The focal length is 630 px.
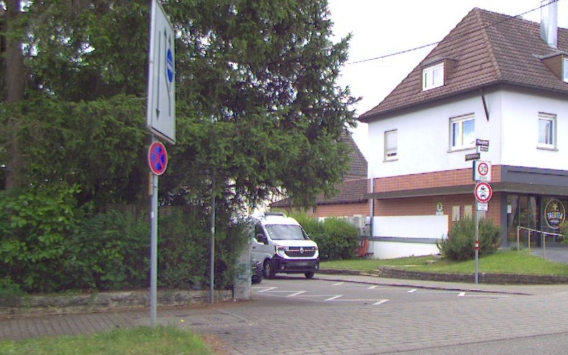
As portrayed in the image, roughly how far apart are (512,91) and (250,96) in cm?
1523

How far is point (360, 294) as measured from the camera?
47.5ft

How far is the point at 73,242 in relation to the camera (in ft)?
32.4

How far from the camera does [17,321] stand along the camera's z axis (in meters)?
8.77

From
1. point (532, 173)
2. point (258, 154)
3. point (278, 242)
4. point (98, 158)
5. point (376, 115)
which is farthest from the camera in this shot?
point (376, 115)

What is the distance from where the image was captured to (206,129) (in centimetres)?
1117

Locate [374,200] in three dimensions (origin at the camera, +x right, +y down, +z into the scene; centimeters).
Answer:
(470, 116, 3252)

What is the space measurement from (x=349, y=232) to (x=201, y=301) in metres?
21.5

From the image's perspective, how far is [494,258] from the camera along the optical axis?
2004cm

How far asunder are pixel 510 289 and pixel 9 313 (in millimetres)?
11379

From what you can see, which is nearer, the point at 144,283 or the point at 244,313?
the point at 244,313

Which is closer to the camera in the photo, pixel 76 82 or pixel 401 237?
pixel 76 82

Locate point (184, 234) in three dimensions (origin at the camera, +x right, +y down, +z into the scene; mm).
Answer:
(-1841, 1006, 11673)

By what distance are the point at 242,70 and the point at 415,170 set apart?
59.8ft

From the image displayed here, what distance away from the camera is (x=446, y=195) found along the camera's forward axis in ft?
89.9

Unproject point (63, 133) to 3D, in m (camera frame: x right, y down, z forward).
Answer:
(-3.47, -0.65, 10.08)

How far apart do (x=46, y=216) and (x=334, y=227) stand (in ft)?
75.0

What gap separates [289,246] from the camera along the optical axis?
79.5 feet

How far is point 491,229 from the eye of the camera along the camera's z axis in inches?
877

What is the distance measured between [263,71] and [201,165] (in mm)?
3675

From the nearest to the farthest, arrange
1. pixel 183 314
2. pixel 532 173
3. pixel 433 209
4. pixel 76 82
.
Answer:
1. pixel 183 314
2. pixel 76 82
3. pixel 532 173
4. pixel 433 209

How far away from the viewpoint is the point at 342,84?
12976 millimetres

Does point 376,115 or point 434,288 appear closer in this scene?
point 434,288
